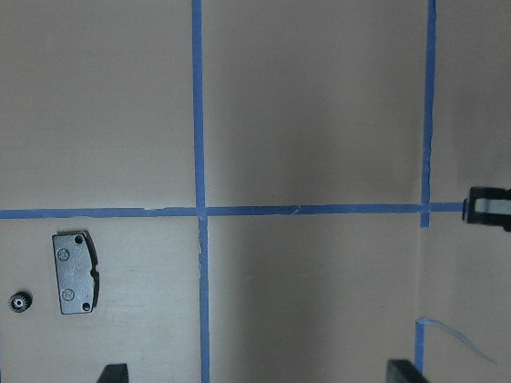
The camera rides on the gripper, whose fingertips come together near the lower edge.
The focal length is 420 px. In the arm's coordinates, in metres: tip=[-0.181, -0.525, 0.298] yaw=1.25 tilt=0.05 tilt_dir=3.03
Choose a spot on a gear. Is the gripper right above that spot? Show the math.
Gear: pixel (20, 301)
Going straight down, the gripper lands at: (238, 254)
Error right in the picture ≈ -0.243 m
Error up in the picture ≈ -0.046 m
Picture right, in the arm's axes = (cos(yaw), sin(yaw)) = (cos(1.25), sin(1.25)) = (0.315, 0.949)
Picture up, in the arm's axes = (-sin(yaw), cos(yaw)) = (-0.949, 0.315)
Move = error right × picture right + error up × picture up = -0.243 × (0.315, 0.949) + (-0.046) × (-0.949, 0.315) = (-0.033, -0.245) m
Target = tip + move = (-0.181, -0.525) + (-0.033, -0.245) = (-0.214, -0.770) m
Distance to move = √((-0.033)² + (-0.245)²) = 0.247 m
Lined up (within 0.02 m)? 0.247 ≥ 0.02, so no
